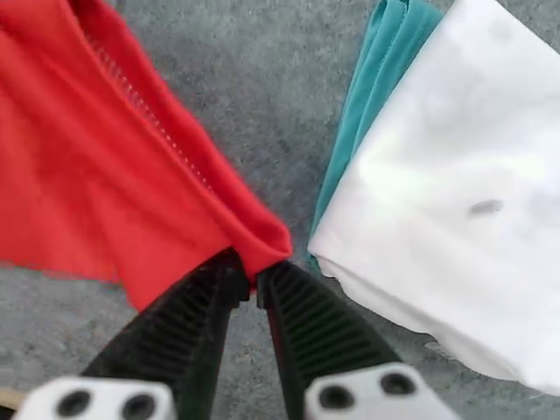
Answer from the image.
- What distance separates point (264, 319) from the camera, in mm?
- I'd estimate 212 mm.
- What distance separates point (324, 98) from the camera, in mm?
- I'd estimate 204 mm.
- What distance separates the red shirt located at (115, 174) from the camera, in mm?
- I'd estimate 162 mm.
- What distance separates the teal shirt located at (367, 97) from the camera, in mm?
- I'd estimate 201 mm.
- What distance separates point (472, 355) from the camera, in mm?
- I'd estimate 187 mm.
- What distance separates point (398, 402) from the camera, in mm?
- I'd estimate 71 mm.
